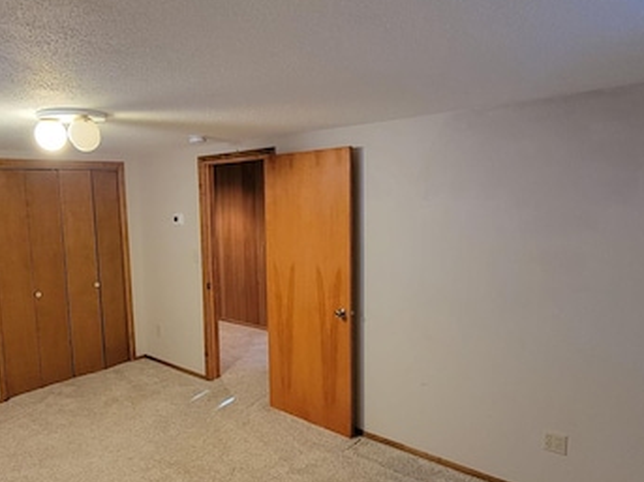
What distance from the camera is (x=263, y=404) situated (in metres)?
3.77

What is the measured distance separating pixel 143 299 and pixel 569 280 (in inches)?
148

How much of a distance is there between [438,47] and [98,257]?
3.79 m

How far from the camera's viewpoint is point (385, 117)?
288 cm

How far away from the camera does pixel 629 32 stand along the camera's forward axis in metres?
1.55

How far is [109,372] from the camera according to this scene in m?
4.38

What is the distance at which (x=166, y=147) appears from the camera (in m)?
4.08

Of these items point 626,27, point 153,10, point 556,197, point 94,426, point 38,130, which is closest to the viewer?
point 153,10

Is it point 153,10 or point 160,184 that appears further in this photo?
point 160,184

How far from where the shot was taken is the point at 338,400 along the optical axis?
3309 millimetres

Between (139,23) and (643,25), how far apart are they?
1.37m

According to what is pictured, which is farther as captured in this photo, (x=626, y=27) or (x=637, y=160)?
(x=637, y=160)

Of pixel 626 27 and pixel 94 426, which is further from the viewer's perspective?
pixel 94 426

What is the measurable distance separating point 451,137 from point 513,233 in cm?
62

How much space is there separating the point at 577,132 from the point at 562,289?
2.48ft

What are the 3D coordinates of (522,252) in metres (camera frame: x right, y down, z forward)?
(1.01, 0.06, 2.65)

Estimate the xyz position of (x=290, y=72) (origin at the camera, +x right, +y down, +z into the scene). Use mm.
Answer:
(-122, -590, 1723)

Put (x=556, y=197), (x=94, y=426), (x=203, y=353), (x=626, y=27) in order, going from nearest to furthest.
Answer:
(x=626, y=27) < (x=556, y=197) < (x=94, y=426) < (x=203, y=353)

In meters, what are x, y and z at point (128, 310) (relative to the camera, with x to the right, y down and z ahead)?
(-1.94, 0.69, 4.66)

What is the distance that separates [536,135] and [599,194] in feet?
1.32

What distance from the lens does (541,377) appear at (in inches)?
104

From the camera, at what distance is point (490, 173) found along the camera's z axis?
2.72m

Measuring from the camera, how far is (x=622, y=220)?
239 cm
